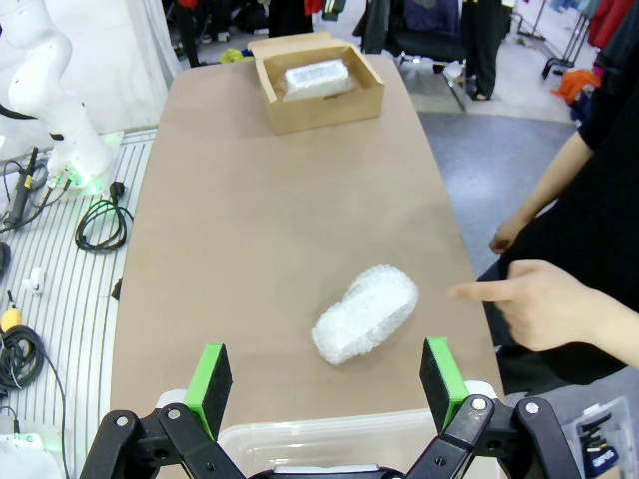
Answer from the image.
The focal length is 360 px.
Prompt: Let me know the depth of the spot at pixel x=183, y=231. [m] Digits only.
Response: 0.614

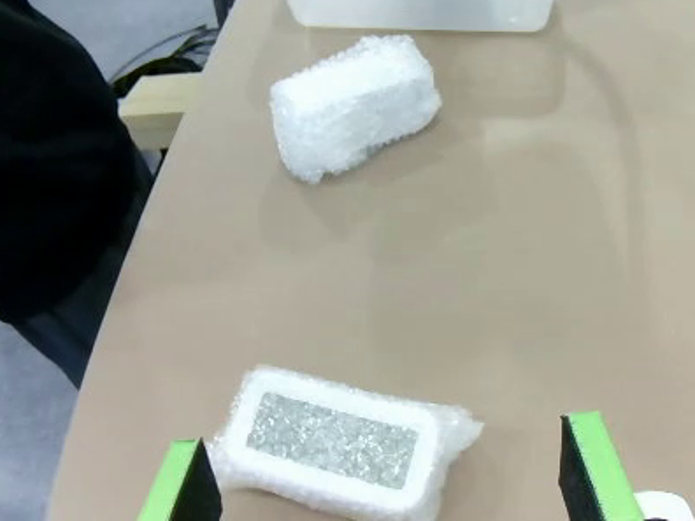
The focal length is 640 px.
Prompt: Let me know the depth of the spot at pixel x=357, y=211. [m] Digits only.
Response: 0.567

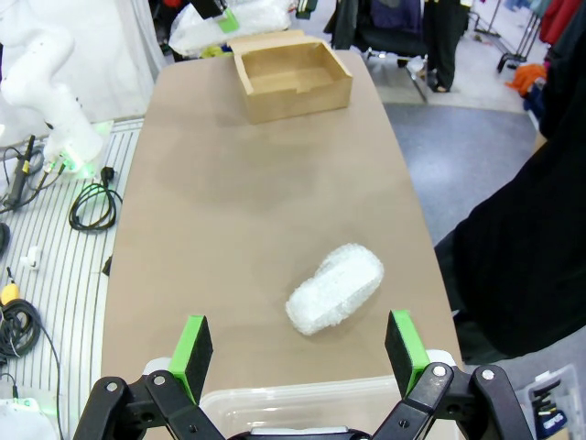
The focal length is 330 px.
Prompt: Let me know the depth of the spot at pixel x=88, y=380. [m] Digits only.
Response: 0.561

